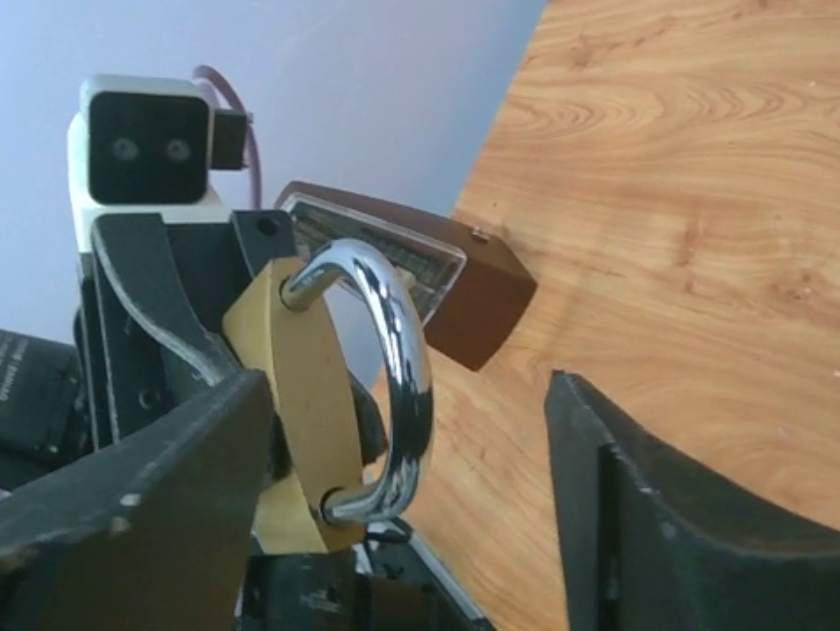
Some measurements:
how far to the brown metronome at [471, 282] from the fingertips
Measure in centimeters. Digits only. 44.0
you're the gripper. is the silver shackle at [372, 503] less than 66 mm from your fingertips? Yes
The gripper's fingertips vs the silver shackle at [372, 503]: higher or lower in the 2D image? Higher
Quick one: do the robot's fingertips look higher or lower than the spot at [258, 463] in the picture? Higher
